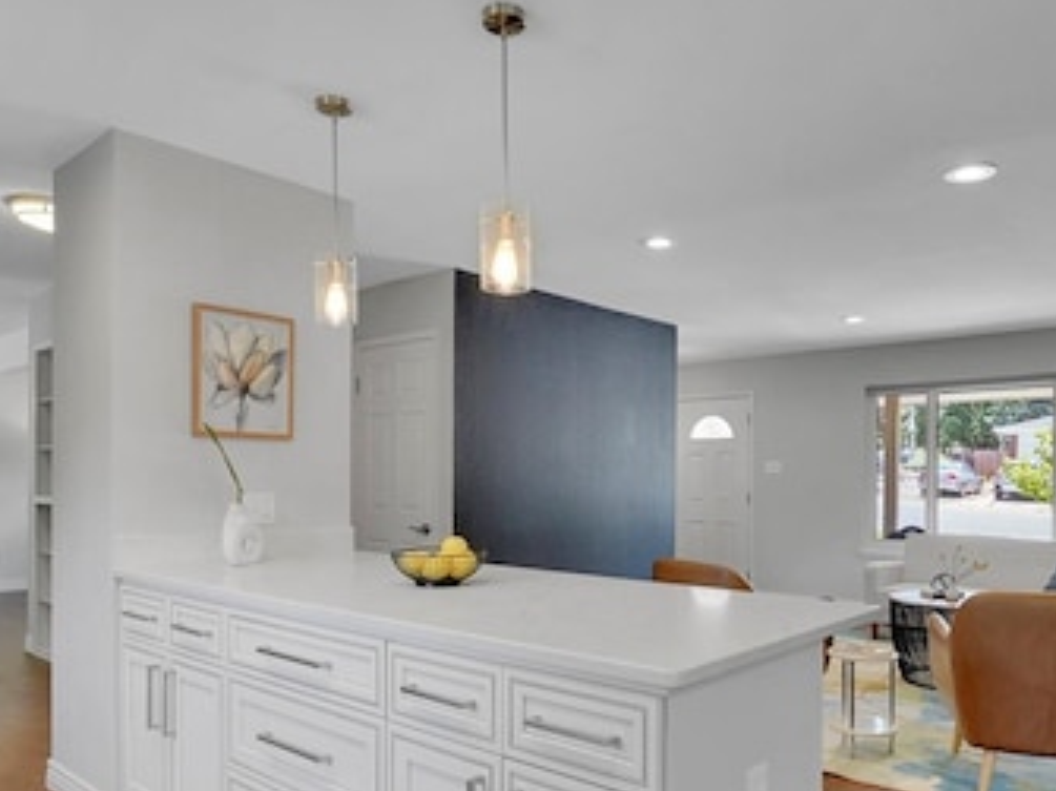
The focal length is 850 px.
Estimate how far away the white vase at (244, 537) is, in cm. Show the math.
Endpoints: (241, 501), (241, 565)
Physical size ~ 22.6 cm
Size in the image = 565 - 501 = 64 px
Distance from the camera = focal length * physical size / size in the image = 850 * 22.6 / 64 = 300.2 cm
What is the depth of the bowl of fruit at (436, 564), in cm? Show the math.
Endpoints: (400, 574), (479, 554)
Physical size ~ 23.9 cm
Size in the image = sqrt((479 - 400)**2 + (574 - 554)**2) = 81 px
Distance from the camera = focal length * physical size / size in the image = 850 * 23.9 / 81 = 250.8 cm
